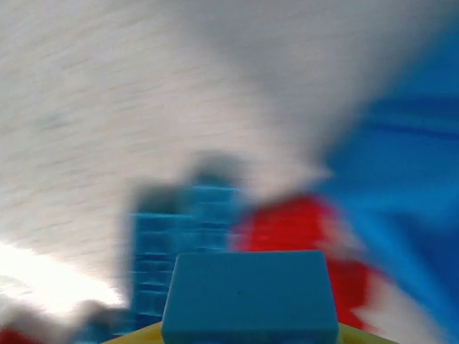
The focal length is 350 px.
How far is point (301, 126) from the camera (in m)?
0.23
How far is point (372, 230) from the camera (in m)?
0.20
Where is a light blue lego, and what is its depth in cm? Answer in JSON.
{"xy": [248, 330], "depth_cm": 6.4}
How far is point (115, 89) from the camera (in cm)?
18.2
